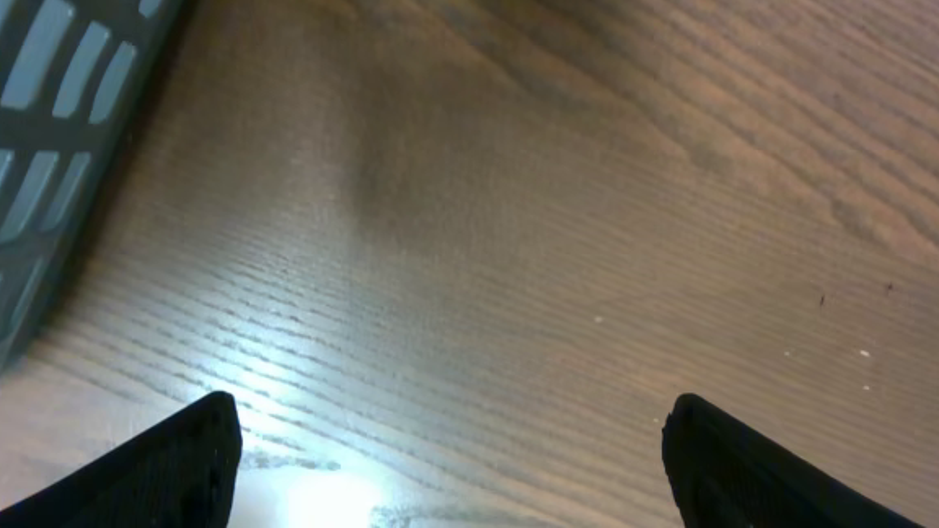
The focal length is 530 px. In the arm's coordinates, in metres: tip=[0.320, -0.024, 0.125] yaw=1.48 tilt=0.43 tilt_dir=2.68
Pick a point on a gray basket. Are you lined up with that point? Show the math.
Gray basket: pixel (48, 13)
Spot straight below the gripper: (393, 295)
Gap right in the image ≈ -0.081 m
Gap up in the image ≈ 0.079 m
Image right, in the arm's axes = (cos(yaw), sin(yaw)) = (cos(1.48), sin(1.48)) = (0.091, 0.996)
Image up, in the arm's axes = (-sin(yaw), cos(yaw)) = (-0.996, 0.091)
Move = gap right * image right + gap up * image up = -0.081 * (0.091, 0.996) + 0.079 * (-0.996, 0.091) = (-0.086, -0.073) m
Target = tip + move = (0.320, -0.024) + (-0.086, -0.073) = (0.234, -0.097) m
Distance to move = sqrt((-0.086)^2 + (-0.073)^2) = 0.113 m
Lined up (within 0.02 m)? 0.113 >= 0.02, so no
